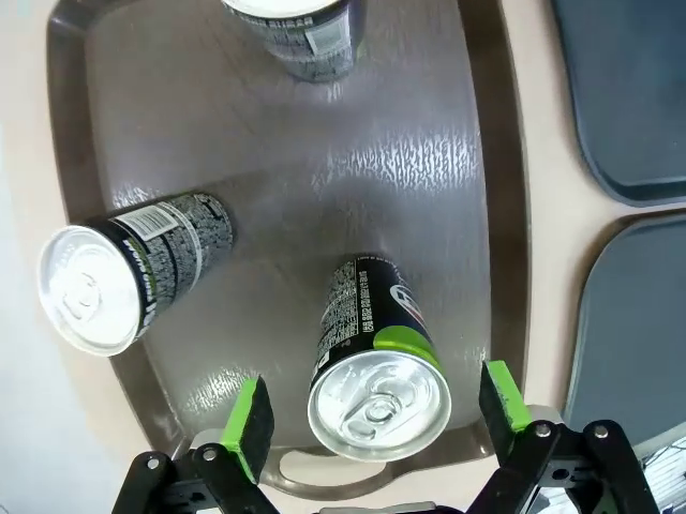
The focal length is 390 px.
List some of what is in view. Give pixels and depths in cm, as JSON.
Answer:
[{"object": "green-marked can", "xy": [370, 320], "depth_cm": 14.7}]

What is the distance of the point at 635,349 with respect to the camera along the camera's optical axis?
0.848ft

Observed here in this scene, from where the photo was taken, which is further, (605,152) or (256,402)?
(605,152)

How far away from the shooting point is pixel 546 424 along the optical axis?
90 mm

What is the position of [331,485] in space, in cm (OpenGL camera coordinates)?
(-0.9, -17.5, -27.1)

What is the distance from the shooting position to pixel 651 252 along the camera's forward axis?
23.4 centimetres

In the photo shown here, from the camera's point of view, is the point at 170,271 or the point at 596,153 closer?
the point at 170,271

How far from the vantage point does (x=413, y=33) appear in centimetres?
19.9

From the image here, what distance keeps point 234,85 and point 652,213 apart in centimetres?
30.9

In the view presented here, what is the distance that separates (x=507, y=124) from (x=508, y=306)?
116mm

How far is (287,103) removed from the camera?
0.21 metres

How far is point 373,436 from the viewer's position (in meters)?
0.14

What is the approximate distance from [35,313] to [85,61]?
0.699 ft

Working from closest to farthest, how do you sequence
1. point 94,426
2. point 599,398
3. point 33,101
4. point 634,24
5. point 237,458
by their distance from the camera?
point 237,458 → point 634,24 → point 33,101 → point 599,398 → point 94,426

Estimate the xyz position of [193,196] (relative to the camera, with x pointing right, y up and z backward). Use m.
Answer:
(-0.086, 0.038, -0.210)

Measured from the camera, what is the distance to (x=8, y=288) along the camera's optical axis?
25.7cm

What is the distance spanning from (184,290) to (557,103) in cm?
24.4

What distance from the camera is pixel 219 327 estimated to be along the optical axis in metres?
0.26
